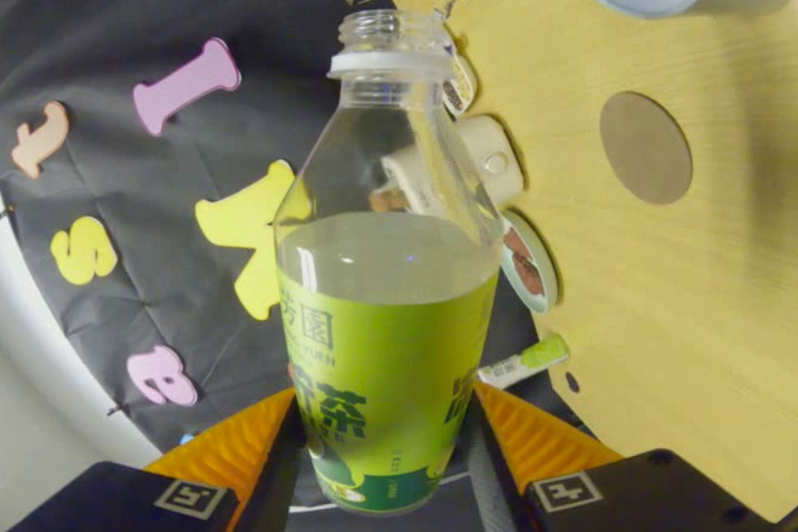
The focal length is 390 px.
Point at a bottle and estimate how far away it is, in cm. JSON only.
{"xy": [387, 223], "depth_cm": 8.5}
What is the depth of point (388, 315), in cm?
8.4
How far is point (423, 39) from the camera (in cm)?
8.6
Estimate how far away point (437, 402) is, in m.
0.098
